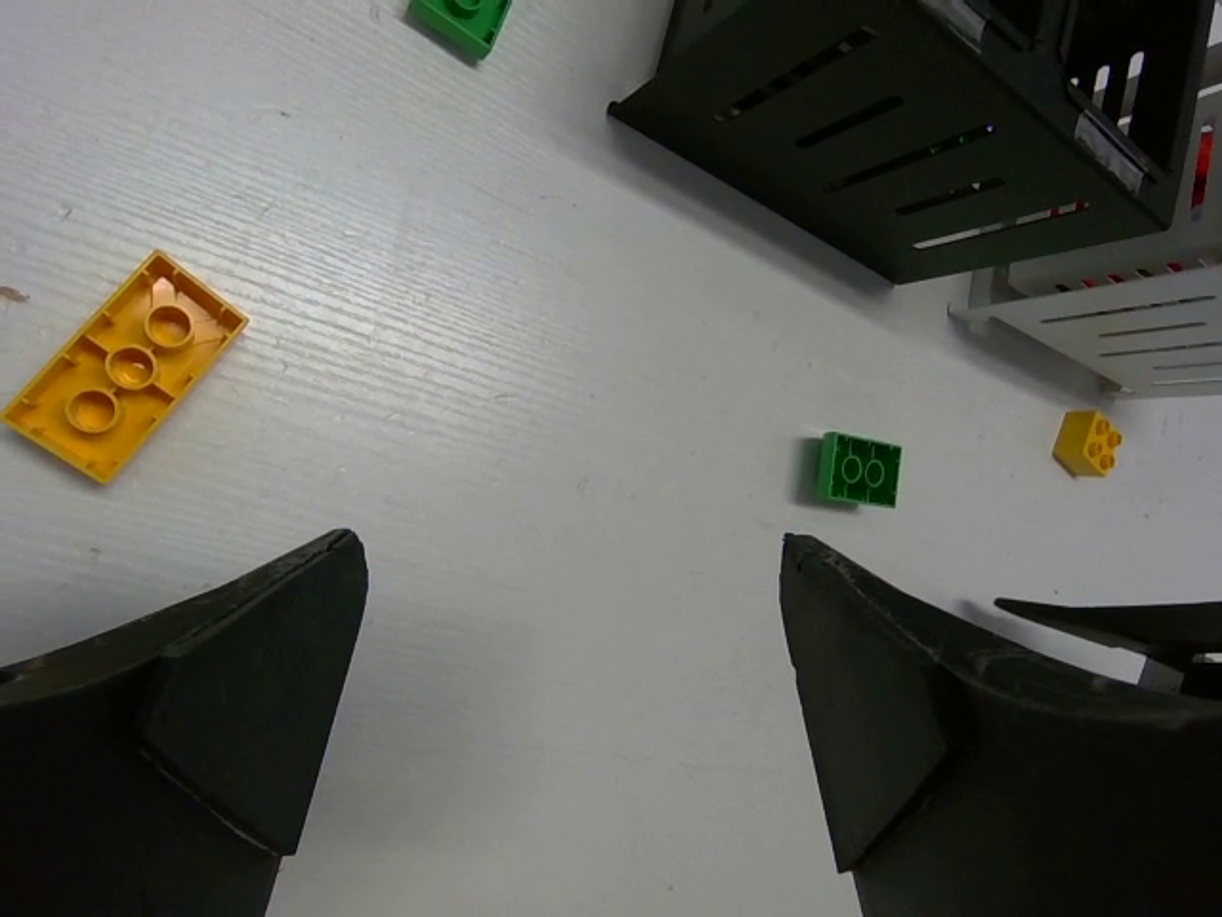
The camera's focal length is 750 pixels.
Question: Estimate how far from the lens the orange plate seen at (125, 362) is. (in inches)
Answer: 8.6 in

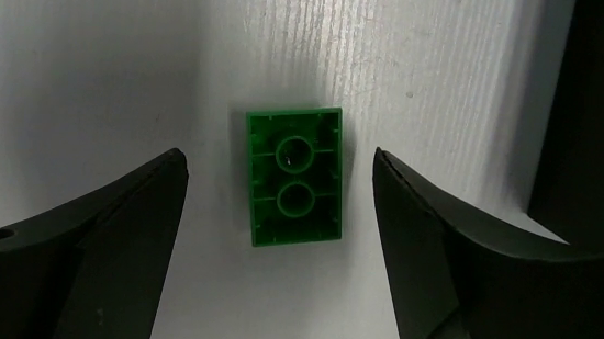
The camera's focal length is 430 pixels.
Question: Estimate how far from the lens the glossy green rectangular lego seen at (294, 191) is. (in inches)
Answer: 5.9 in

